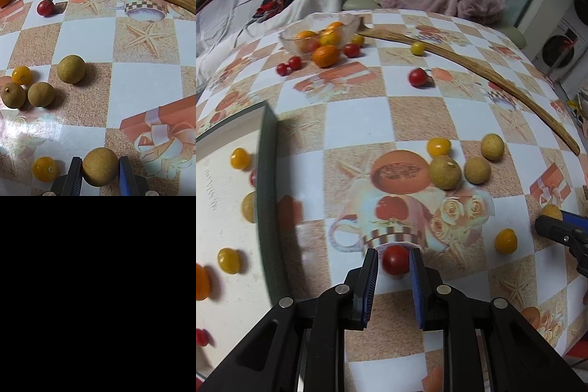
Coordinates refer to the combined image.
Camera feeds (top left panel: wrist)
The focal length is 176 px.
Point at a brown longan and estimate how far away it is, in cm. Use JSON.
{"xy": [100, 170], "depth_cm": 10.7}
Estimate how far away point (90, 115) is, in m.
0.157
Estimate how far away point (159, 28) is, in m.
0.164
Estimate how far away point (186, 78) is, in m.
0.146
